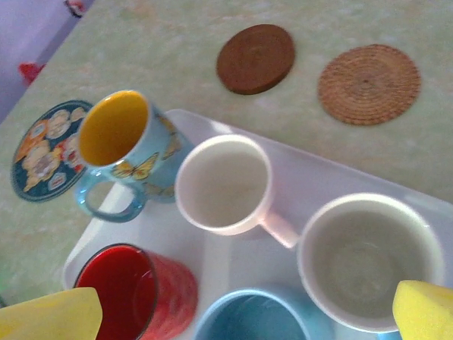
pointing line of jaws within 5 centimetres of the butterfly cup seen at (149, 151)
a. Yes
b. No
b. No
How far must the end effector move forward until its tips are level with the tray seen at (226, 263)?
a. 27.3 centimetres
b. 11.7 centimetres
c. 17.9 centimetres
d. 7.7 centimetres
c. 17.9 centimetres
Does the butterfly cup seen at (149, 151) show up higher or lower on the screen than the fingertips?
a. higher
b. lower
a. higher
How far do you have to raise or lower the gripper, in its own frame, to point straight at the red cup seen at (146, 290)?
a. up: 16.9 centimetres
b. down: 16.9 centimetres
b. down: 16.9 centimetres
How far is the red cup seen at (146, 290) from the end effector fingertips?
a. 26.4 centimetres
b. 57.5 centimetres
a. 26.4 centimetres
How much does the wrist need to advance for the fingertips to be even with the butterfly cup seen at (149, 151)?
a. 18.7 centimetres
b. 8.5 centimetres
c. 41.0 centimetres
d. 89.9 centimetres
a. 18.7 centimetres
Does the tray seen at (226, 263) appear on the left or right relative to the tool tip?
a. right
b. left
b. left
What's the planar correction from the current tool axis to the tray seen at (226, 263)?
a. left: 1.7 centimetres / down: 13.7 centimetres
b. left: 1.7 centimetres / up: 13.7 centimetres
a. left: 1.7 centimetres / down: 13.7 centimetres
